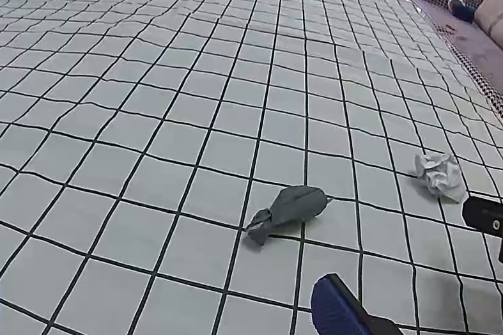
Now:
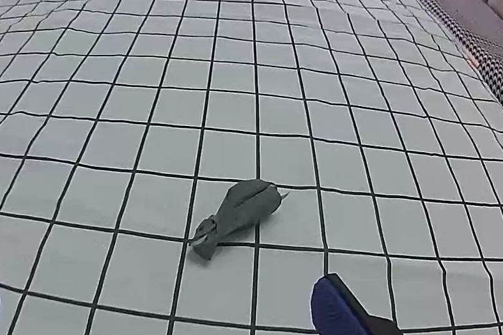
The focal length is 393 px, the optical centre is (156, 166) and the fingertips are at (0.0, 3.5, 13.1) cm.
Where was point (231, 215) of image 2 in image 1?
[283, 210]
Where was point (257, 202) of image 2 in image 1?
[306, 202]
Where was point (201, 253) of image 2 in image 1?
[255, 238]
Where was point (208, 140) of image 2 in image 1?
[263, 150]
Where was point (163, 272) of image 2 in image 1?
[219, 252]
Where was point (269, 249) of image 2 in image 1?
[312, 245]
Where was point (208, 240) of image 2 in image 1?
[263, 226]
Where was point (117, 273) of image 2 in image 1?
[177, 249]
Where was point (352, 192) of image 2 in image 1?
[385, 209]
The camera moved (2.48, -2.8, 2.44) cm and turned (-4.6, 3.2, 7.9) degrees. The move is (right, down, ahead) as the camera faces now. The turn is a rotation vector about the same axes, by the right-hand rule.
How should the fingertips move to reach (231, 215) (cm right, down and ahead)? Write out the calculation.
In image 1: (283, 210)
Lens distortion: small
Corrected for the turn = (283, 210) rotated by (4.6, -3.2, -7.9) degrees = (261, 162)
Shift in y = 162 - 215 = -53 px
Pixels from centre = 162 - 166 = -4 px
Depth = (focal length * move down - pixels from centre * move ahead) / shift = (393 * (-2.8) - (-4) * 2.44) / (-53) = (-1100.4 - (-9.76)) / (-53) = -1090.64 / (-53) = 20.6 cm
Right of the camera = (x - centre x) * depth / focal length = (231 - 156) * 20.6 / 393 = 3.9 cm
Down from the camera = (y - centre y) * depth / focal length = (215 - 166) * 20.6 / 393 = 2.6 cm
From the fingertips = (right, down, depth) - fingertips = (3.9, 2.6, 20.6) - (0.0, 3.5, 13.1) = (3.9, -0.9, 7.5) cm
If I closed now, would that point be between the fingertips? no
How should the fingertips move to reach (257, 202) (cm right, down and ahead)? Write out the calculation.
In image 1: (306, 202)
Lens distortion: small
Corrected for the turn = (306, 202) rotated by (4.6, -3.2, -7.9) degrees = (282, 151)
Shift in y = 151 - 202 = -51 px
Pixels from centre = 151 - 166 = -15 px
Depth = (focal length * move down - pixels from centre * move ahead) / shift = (393 * (-2.8) - (-15) * 2.44) / (-51) = (-1100.4 - (-36.6)) / (-51) = -1063.8 / (-51) = 20.9 cm
Right of the camera: about 5.5 cm
Down from the camera: about 1.9 cm
From the fingertips = (right, down, depth) - fingertips = (5.5, 1.9, 20.9) - (0.0, 3.5, 13.1) = (5.5, -1.6, 7.8) cm
If I closed now, would that point be between the fingertips? no
